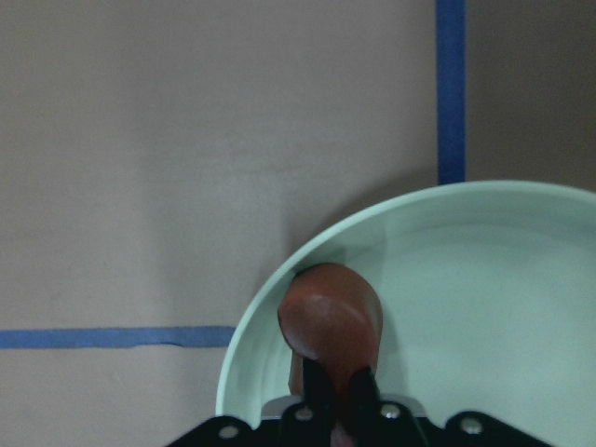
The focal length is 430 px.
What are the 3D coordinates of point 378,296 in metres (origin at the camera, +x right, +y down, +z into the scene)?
(0.031, 0.028, 0.171)

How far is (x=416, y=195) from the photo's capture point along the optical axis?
139 mm

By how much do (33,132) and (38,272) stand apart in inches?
2.48

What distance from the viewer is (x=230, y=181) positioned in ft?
0.574

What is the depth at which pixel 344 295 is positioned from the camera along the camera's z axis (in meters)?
0.143

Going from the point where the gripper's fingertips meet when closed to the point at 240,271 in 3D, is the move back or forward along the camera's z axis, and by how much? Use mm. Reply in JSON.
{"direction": "forward", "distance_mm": 24}

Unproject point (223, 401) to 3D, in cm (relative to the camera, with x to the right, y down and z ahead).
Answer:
(-3.0, 6.9, 16.8)

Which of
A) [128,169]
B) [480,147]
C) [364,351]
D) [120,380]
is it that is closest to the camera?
[364,351]

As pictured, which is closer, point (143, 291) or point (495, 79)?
point (495, 79)

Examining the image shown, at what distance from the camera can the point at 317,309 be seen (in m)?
0.142

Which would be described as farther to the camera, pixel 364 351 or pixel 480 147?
pixel 480 147

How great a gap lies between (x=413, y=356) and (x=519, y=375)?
0.042m

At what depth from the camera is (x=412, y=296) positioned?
6.69 inches

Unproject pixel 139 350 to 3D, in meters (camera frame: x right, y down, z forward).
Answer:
(-0.075, 0.058, 0.200)

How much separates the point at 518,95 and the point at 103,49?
15.7cm

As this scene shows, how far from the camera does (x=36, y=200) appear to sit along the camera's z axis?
0.619 ft

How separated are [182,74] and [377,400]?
0.135 m

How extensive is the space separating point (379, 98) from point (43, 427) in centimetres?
22.6

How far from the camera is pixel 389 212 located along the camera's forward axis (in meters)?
0.144

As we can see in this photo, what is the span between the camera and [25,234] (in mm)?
193

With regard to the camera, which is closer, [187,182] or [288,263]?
[288,263]

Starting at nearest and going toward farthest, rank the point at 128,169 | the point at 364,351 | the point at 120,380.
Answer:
the point at 364,351
the point at 128,169
the point at 120,380

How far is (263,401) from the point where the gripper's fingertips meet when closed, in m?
0.040

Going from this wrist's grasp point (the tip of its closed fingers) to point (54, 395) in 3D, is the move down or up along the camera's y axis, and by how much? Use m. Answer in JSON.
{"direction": "down", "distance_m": 0.026}

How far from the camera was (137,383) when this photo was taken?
204 millimetres

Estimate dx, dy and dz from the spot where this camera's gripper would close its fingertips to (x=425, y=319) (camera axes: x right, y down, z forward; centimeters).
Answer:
(3.7, -2.0, 1.2)

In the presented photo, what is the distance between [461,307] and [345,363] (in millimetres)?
58
